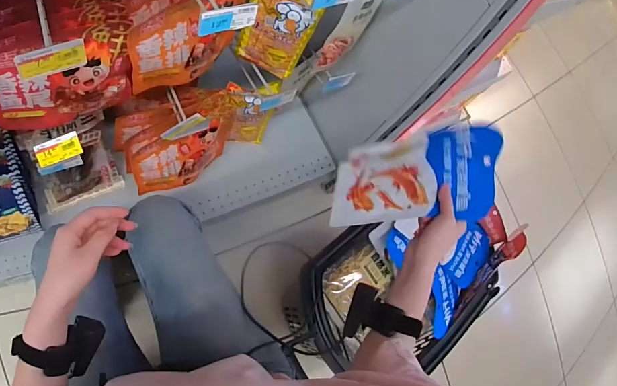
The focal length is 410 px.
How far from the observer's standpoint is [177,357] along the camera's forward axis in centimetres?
57.6

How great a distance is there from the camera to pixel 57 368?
1.082 feet

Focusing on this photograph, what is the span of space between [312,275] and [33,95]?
582 mm

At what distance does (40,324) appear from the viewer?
32.2cm

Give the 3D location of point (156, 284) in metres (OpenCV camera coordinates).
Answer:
(-0.218, 0.144, 0.583)

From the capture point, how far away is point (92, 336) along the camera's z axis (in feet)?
1.26

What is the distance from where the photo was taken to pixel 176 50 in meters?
0.62

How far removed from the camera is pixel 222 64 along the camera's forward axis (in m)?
1.10

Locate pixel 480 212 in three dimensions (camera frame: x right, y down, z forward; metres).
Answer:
(0.235, 0.036, 0.525)

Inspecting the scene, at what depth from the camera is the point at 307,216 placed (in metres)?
1.18

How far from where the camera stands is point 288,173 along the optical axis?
112.5cm

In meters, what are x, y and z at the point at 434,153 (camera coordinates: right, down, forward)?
(0.185, -0.047, 0.580)

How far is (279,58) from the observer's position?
31.30 inches
